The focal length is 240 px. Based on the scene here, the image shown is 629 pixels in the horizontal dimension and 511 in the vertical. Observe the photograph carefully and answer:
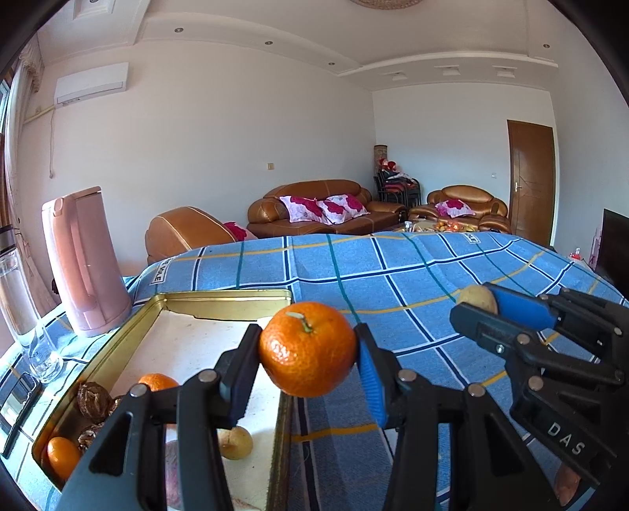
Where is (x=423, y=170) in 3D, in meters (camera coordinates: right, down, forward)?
(2.055, -1.740, 3.666)

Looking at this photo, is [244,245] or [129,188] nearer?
[244,245]

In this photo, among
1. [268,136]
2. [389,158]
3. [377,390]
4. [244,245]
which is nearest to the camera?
[377,390]

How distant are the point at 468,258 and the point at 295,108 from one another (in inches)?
128.14

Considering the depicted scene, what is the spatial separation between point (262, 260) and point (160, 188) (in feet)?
7.231

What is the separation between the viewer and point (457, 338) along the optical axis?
0.767ft

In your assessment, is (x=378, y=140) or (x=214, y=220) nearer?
(x=214, y=220)

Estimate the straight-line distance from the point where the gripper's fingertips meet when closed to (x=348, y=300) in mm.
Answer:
204

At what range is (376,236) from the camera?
415mm

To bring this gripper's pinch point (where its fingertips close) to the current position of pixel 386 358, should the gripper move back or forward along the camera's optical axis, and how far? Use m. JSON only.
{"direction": "back", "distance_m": 0.043}

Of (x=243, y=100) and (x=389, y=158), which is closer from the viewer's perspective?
(x=243, y=100)

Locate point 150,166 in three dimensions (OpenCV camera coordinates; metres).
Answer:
(-1.516, -0.985, 1.811)

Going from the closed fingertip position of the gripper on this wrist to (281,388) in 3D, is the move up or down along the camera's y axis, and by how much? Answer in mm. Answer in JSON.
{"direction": "down", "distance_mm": 18}

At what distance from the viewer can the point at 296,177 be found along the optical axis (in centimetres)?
306.5

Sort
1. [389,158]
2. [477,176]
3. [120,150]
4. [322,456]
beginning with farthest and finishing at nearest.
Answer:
[389,158] > [477,176] > [120,150] > [322,456]

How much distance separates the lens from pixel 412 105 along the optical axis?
333.5 centimetres

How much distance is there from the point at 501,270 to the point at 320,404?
40.4 cm

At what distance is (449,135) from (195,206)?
401.4 centimetres

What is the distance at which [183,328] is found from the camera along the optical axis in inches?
10.98

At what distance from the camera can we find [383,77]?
3036mm

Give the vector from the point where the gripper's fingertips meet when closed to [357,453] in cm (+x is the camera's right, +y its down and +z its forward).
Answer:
(3.6, 9.8, 0.2)

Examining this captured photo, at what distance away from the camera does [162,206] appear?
2.015 meters

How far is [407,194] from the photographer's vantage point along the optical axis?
3561 mm

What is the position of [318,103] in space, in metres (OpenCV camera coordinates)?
(0.161, -2.472, 2.995)

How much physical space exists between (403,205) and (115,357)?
3793 millimetres

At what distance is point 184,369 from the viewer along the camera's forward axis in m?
0.213

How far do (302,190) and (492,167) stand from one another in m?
3.140
